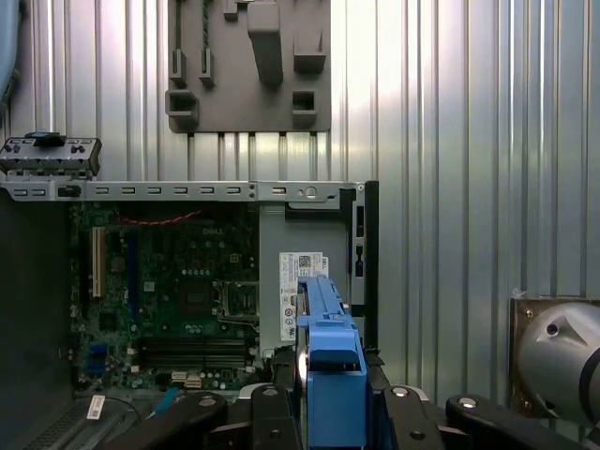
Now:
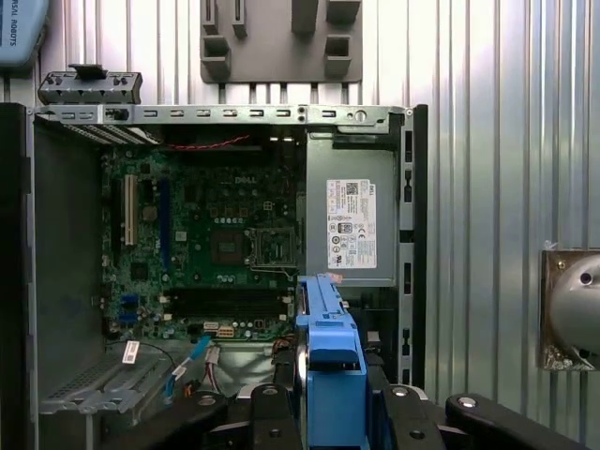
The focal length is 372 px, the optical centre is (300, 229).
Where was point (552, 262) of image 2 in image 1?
[520, 311]
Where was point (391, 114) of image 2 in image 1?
[342, 190]
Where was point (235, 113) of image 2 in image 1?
[186, 191]
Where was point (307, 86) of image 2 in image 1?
[276, 135]
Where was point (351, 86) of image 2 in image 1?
[319, 135]
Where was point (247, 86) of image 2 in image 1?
[215, 135]
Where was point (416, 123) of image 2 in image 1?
[367, 198]
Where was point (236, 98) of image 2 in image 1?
[205, 146]
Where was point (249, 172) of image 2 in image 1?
[217, 223]
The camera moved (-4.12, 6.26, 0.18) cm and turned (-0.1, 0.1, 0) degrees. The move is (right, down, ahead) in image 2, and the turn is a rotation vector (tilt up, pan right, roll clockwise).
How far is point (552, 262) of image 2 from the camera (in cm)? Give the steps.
Same point in image 1: (520, 311)
Lens distortion: small
Without the rotation = (520, 311) rotated by (0.1, -0.1, 0) degrees = (519, 310)
Shift in y = 310 - 262 = 48 px
Pixels from centre = 310 - 229 = 81 px
Depth = (focal length * move down - pixels from centre * move ahead) / shift = (372 * 6.26 - 81 * 0.18) / 48 = (2328.72 - 14.58) / 48 = 2314.14 / 48 = 48.2 cm
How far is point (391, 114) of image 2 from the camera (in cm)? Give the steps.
Same point in image 1: (342, 190)
Lens distortion: small
Without the rotation = (342, 190) rotated by (0.1, -0.1, 0) degrees = (341, 189)
Shift in y = 189 - 114 = 75 px
Pixels from centre = 189 - 229 = -40 px
Depth = (focal length * move down - pixels from centre * move ahead) / shift = (372 * 6.26 - (-40) * 0.18) / 75 = (2328.72 - (-7.2)) / 75 = 2335.92 / 75 = 31.1 cm
